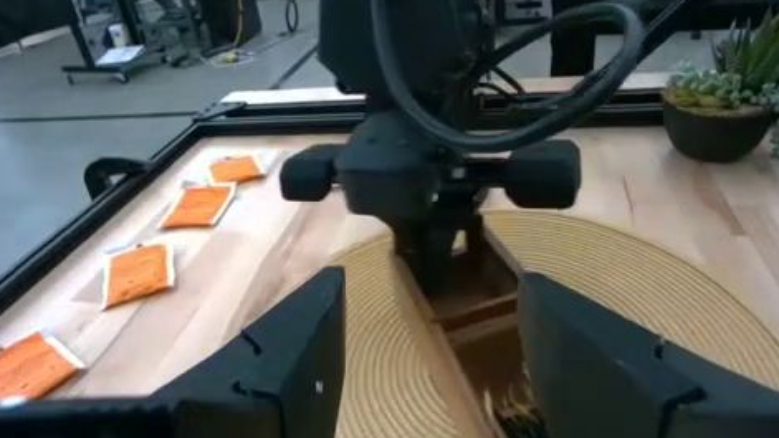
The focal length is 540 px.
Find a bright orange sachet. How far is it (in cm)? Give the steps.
Position in the image: (141, 275)
Edges: (104, 283), (172, 262)
Size in pixels = √((172 - 104)² + (283 - 262)²) = 71 px
Real size ≈ 6.2 cm
Distance from the camera = focal length · real size / size in pixels = 540 · 6.2 / 71 = 47.2 cm
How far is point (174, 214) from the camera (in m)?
0.575
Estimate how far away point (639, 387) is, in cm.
6.4
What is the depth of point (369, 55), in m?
0.248
